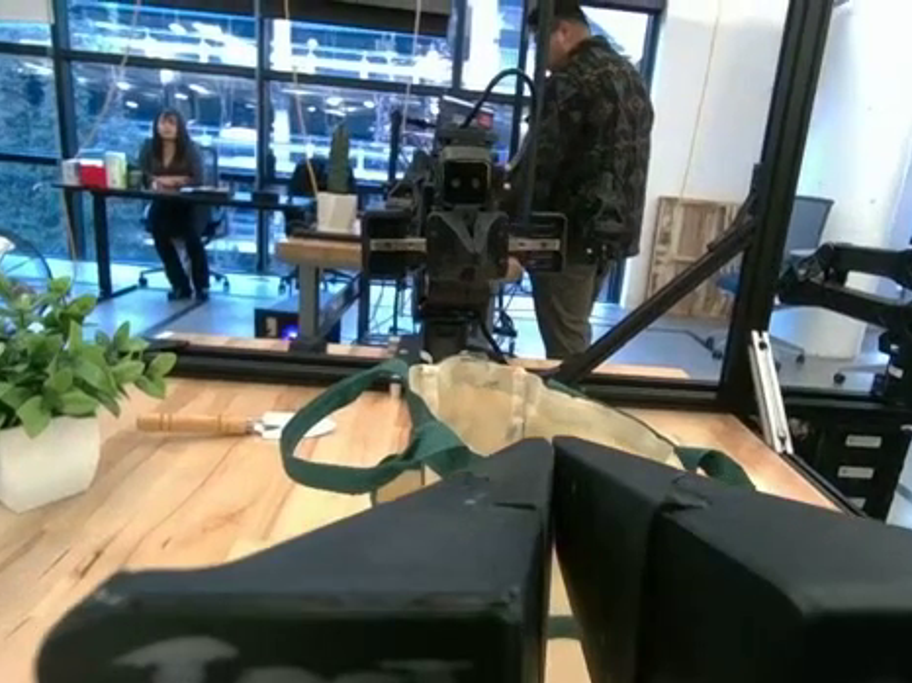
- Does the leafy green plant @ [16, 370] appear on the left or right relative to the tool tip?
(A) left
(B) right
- A
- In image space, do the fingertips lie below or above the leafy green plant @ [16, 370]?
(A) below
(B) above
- A
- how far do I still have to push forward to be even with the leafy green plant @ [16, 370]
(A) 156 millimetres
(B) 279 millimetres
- B
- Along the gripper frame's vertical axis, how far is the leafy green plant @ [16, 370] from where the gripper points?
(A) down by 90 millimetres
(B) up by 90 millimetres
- A
